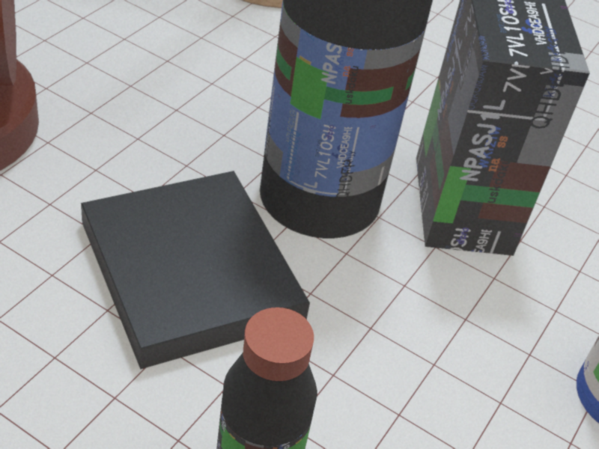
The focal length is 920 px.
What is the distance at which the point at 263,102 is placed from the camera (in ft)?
2.393

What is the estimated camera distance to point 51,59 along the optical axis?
2.412ft

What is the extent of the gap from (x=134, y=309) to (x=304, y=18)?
0.195 metres

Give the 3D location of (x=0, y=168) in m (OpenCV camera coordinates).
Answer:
(-0.205, -0.038, 0.632)

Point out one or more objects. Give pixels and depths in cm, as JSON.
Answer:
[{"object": "box", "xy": [496, 121], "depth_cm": 55.7}, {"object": "bottle", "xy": [269, 385], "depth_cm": 40.0}]

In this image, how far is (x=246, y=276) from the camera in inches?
22.45

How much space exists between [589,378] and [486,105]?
0.173m

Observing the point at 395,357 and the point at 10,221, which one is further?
the point at 10,221

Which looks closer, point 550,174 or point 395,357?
point 395,357

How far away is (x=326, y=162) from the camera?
22.92 inches

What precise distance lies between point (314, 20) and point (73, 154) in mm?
231

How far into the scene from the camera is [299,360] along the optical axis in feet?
1.281

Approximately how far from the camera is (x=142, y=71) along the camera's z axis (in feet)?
2.423

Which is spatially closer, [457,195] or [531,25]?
[531,25]

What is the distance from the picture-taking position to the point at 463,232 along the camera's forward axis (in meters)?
0.625

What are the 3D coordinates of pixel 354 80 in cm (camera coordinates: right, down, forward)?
(3.2, -8.4, 53.7)

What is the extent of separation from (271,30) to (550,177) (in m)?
0.272

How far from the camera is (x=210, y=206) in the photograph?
2.000ft
